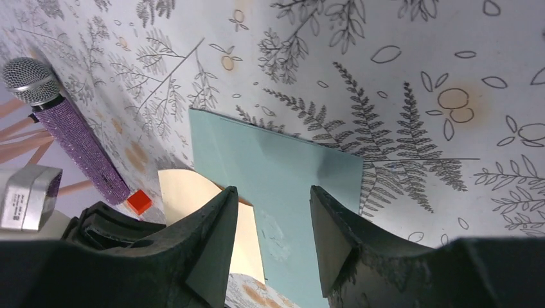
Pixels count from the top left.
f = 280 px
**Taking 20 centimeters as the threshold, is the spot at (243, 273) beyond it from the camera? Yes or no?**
Yes.

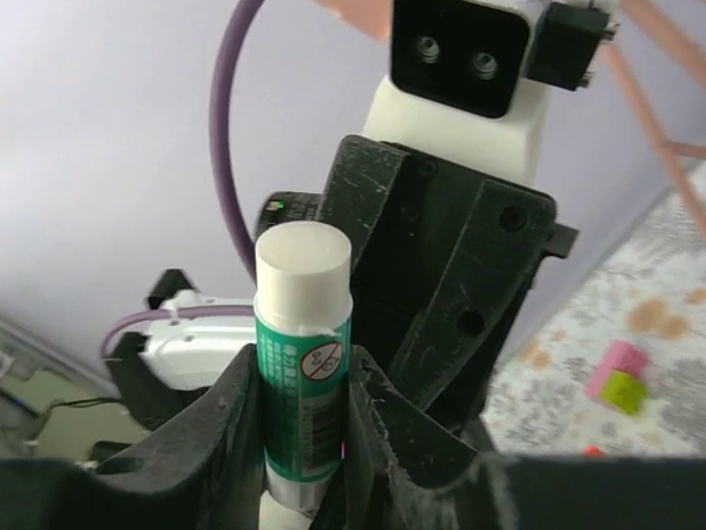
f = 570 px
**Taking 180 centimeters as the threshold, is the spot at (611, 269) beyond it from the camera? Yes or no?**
No.

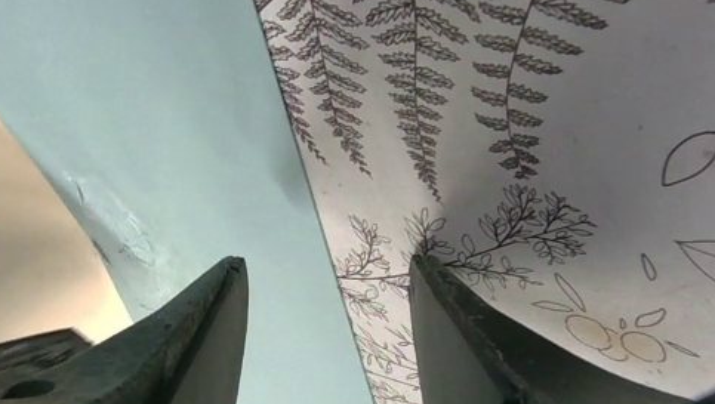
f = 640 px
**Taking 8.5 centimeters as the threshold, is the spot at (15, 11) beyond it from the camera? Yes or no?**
Yes.

